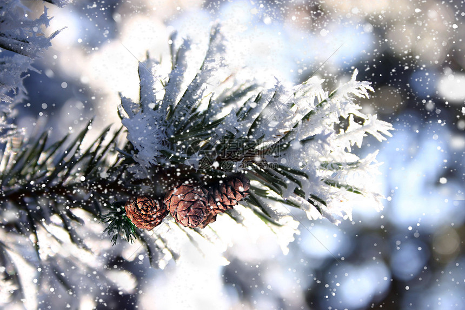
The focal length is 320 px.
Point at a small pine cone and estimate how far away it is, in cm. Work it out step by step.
Location: (189, 205)
Edge pixels: (169, 190), (211, 222)
Span in pixels = √((211 - 169)² + (222 - 190)²) = 53 px
True span ≈ 2.8 cm
Distance from the camera = focal length · true span / span in pixels = 320 · 2.8 / 53 = 16.9 cm
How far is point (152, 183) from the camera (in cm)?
18.1
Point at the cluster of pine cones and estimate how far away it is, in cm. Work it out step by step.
Location: (188, 204)
Edge pixels: (127, 216), (247, 191)
Span in pixels = √((247 - 127)² + (216 - 191)²) = 123 px
True span ≈ 6.6 cm
Distance from the camera = focal length · true span / span in pixels = 320 · 6.6 / 123 = 17.2 cm
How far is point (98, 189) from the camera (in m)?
0.184
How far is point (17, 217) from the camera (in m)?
0.192
